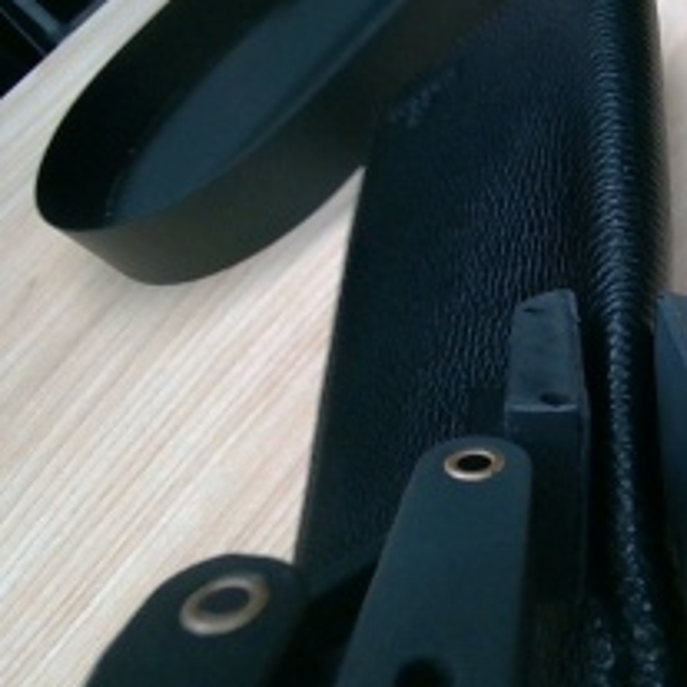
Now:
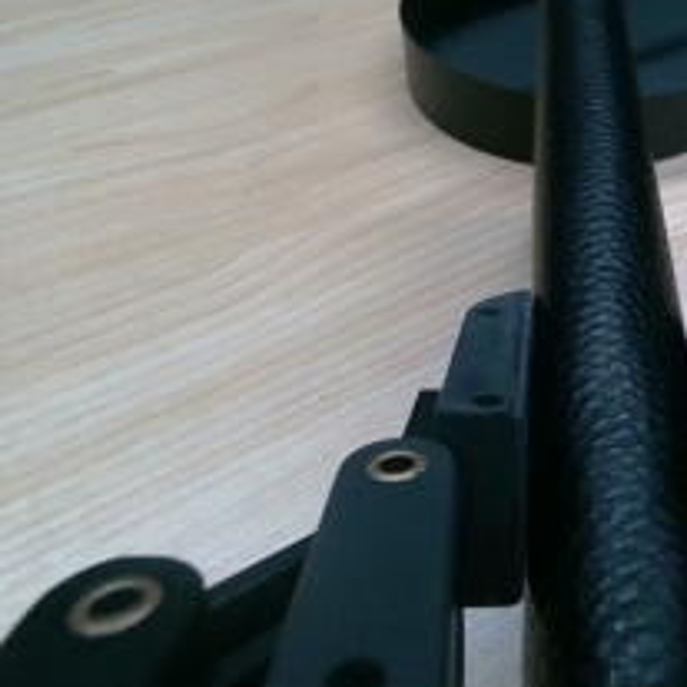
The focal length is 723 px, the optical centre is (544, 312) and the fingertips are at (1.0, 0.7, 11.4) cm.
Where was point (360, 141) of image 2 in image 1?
[63, 332]
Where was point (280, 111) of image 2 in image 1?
[3, 331]
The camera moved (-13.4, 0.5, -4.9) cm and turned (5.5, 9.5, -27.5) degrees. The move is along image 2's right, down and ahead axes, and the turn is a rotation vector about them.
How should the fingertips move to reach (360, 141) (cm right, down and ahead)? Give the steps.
Same point in image 1: (63, 332)
Lens distortion: small
With the camera's turn undone = (63, 332) rotated by (-5.5, -9.5, 27.5) degrees = (-87, 122)
Parallax in x = -87 − 360 = -447 px
Pixels from centre = -87 − 544 = -631 px
Depth = (focal length × move right − pixels from centre × move ahead) / parallax = (723 × (-13.4) − (-631) × (-4.9)) / (-447) = (-9688.2 − 3091.9) / (-447) = -12780.1 / (-447) = 28.6 cm
Right of the camera = (x − centre x) × depth / focal length = (360 − 544) × 28.6 / 723 = -7.3 cm
Down from the camera = (y − centre y) × depth / focal length = (141 − 312) × 28.6 / 723 = -6.8 cm
Offset = (right, down, depth) − fingertips = (-7.3, -6.8, 28.6) − (1.0, 0.7, 11.4) = (-8.3, -7.5, 17.2) cm
Would the fingertips close on that exact spot? no
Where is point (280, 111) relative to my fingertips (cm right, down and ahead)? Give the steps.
Same point in image 1: (3, 331)
Lens distortion: small
With the camera's turn undone = (3, 331) rotated by (-5.5, -9.5, 27.5) degrees = (-154, 87)
Parallax in x = -154 − 280 = -434 px
Pixels from centre = -154 − 544 = -698 px
Depth = (focal length × move right − pixels from centre × move ahead) / parallax = (723 × (-13.4) − (-698) × (-4.9)) / (-434) = (-9688.2 − 3420.2) / (-434) = -13108.4 / (-434) = 30.2 cm
Right of the camera = (x − centre x) × depth / focal length = (280 − 544) × 30.2 / 723 = -11.0 cm
Down from the camera = (y − centre y) × depth / focal length = (111 − 312) × 30.2 / 723 = -8.4 cm
Offset = (right, down, depth) − fingertips = (-11.0, -8.4, 30.2) − (1.0, 0.7, 11.4) = (-12.0, -9.1, 18.8) cm
Would the fingertips close on that exact spot? no
